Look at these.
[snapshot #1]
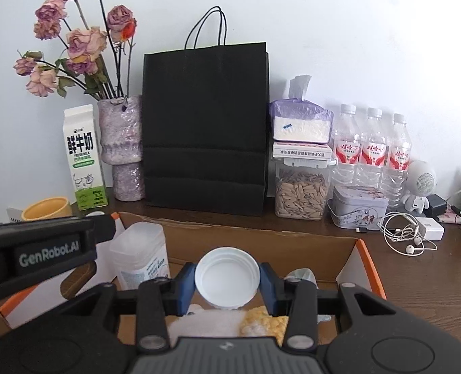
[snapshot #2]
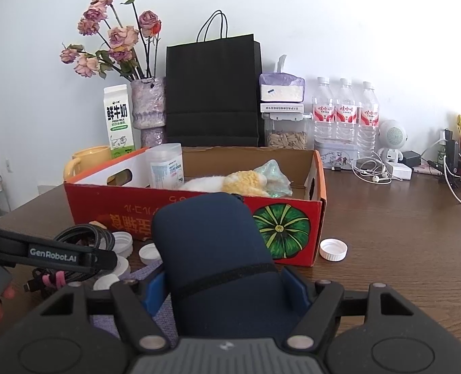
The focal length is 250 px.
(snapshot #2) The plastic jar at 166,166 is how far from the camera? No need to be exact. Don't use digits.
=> Thirty-nine centimetres.
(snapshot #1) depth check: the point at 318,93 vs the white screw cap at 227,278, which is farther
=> The point at 318,93.
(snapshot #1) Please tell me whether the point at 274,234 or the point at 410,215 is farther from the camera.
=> The point at 410,215.
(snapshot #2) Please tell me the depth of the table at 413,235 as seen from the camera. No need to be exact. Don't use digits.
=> Twenty-seven centimetres.
